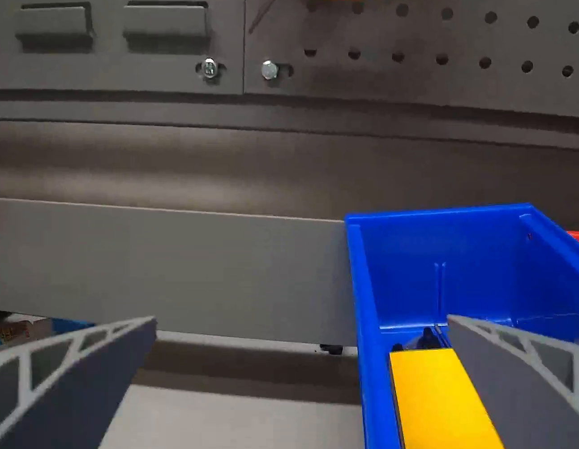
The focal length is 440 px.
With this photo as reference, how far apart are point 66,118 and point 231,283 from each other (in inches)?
6.01

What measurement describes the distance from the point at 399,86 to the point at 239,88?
0.311ft

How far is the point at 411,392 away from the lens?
181 millimetres

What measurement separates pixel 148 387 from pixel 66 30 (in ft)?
0.86

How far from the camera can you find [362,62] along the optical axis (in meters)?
0.25

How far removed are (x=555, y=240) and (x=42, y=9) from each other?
315mm

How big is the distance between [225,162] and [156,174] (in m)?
0.06

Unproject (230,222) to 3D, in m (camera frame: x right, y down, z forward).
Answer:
(-0.034, -0.001, 0.251)

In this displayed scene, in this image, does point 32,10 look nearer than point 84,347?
No

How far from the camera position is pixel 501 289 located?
0.24 meters

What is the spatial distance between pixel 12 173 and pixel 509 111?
42.2 centimetres

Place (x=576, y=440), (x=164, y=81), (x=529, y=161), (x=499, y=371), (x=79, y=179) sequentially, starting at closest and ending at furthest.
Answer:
1. (x=576, y=440)
2. (x=499, y=371)
3. (x=164, y=81)
4. (x=529, y=161)
5. (x=79, y=179)

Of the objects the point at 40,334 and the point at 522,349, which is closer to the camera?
the point at 522,349

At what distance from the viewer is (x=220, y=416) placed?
1.034ft

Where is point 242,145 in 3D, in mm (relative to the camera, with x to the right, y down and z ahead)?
(-40, -66, 365)

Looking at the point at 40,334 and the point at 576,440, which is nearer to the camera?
the point at 576,440

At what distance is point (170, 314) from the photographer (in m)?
0.28

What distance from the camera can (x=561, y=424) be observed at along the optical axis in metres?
0.07

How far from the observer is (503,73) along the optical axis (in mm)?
240

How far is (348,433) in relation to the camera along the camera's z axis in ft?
0.99

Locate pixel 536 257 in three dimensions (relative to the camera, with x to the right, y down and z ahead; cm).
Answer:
(12.5, 1.7, 21.1)

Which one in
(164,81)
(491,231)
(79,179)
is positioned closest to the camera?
(491,231)

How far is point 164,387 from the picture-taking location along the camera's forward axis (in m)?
0.34
